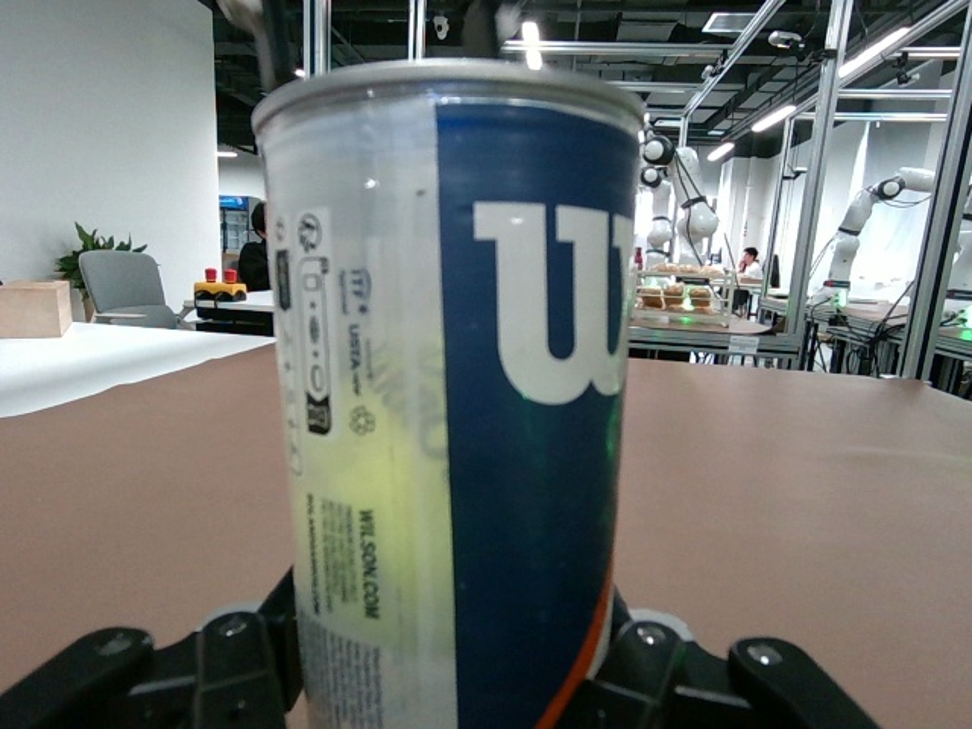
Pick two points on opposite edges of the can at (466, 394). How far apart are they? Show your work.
True span ≈ 5.8 cm
Edges: (283, 394), (624, 394)
Apparent span = 624 − 283 = 341 px
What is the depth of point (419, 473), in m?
0.09
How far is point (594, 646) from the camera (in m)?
0.11
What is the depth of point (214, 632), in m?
0.11
